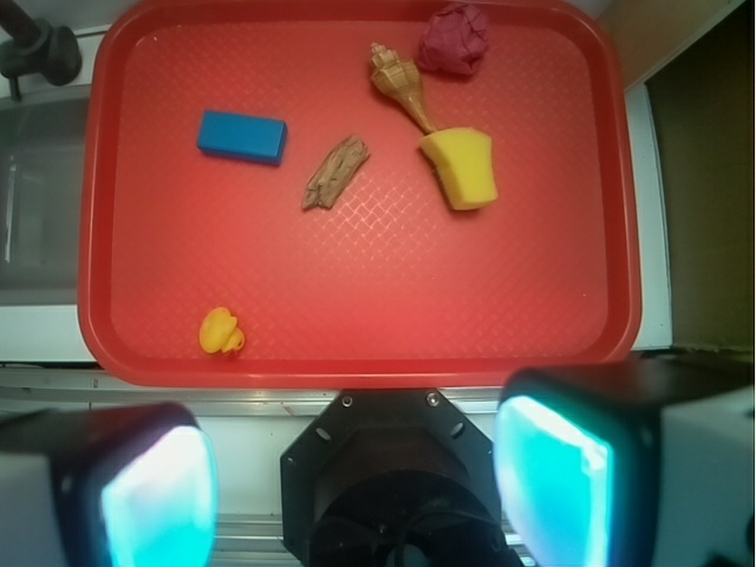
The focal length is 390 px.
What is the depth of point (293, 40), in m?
0.294
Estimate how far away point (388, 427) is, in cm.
25.6
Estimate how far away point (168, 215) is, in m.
0.283
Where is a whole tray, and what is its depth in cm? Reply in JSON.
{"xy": [354, 366], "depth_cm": 27.6}
